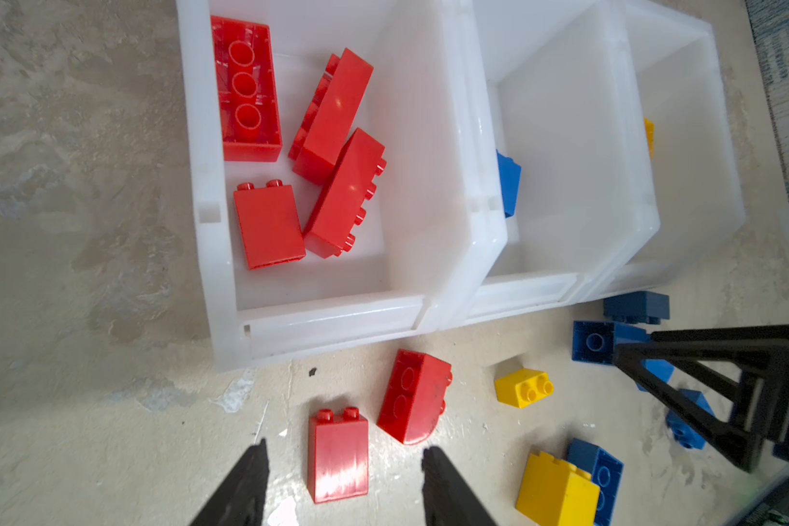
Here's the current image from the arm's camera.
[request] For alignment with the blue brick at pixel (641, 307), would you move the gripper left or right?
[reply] The blue brick at pixel (641, 307)? right.
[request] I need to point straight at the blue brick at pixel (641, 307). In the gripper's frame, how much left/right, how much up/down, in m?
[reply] To line the gripper up with the blue brick at pixel (641, 307) in its own frame, it should move 0.238 m right and 0.046 m down.
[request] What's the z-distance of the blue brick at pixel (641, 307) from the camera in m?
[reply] It's about 0.259 m away.
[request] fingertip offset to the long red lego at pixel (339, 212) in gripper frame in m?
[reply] Shift 0.003 m left, 0.041 m up and 0.107 m forward.
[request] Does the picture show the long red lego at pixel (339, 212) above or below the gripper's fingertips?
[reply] The long red lego at pixel (339, 212) appears above the gripper's fingertips in the picture.
